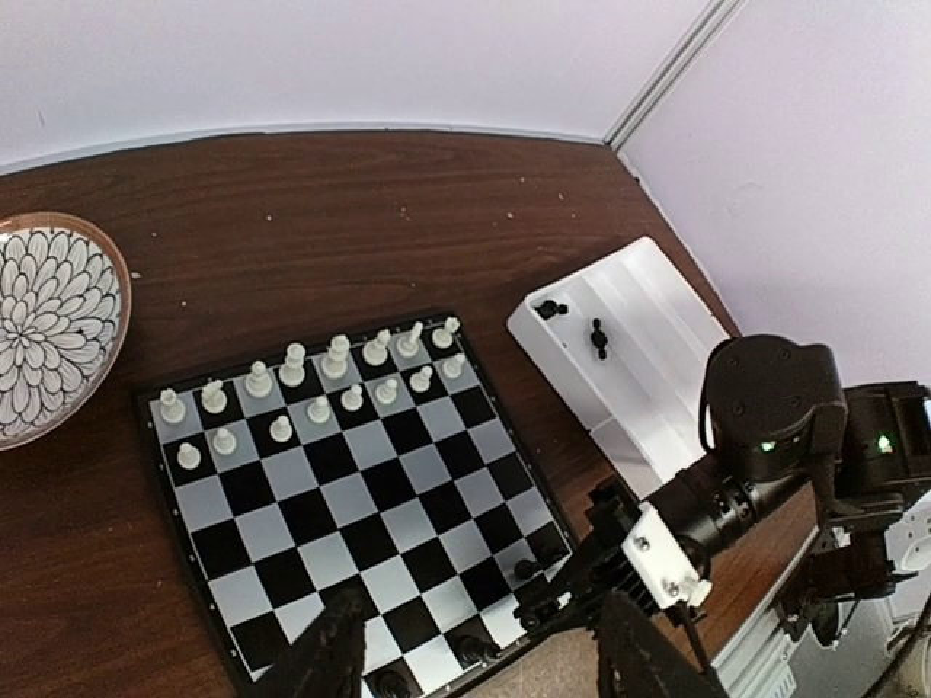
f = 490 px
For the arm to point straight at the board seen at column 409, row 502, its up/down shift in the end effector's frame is 5.6 inches down.
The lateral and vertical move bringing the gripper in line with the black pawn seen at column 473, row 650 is 0.2 inches left and 8.5 inches down.
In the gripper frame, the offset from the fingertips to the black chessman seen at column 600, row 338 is 4.9 inches right, 3.9 inches down and 16.2 inches forward.
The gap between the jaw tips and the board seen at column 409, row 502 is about 10.0 inches.
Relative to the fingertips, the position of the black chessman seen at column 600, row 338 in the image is higher.
